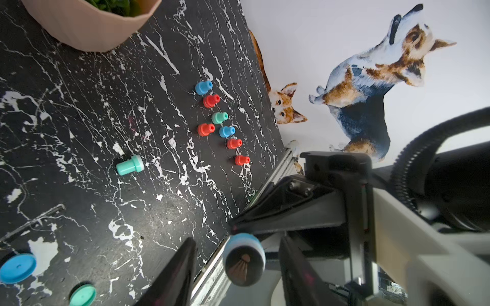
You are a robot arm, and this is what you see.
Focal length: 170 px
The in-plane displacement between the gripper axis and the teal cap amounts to 210 millimetres to the left and 177 millimetres down.
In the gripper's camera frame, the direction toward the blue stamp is down.
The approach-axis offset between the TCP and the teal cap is 59 millimetres.
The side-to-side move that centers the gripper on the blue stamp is 3 millimetres to the right.
